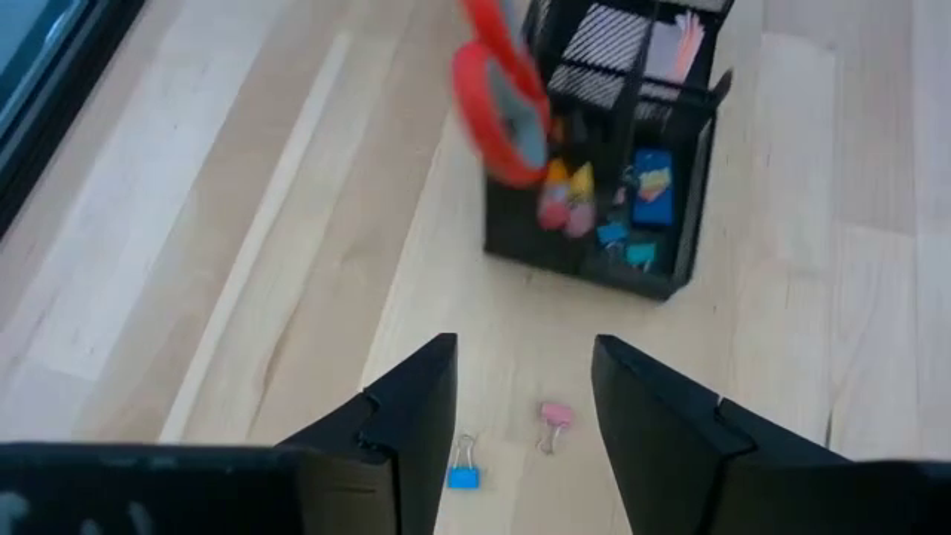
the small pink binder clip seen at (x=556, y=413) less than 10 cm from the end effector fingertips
No
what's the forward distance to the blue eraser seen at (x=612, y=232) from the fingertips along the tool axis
16.8 cm
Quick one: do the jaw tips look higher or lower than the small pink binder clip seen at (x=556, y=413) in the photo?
Higher
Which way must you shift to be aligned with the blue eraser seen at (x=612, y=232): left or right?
Right
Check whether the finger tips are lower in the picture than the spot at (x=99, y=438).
No
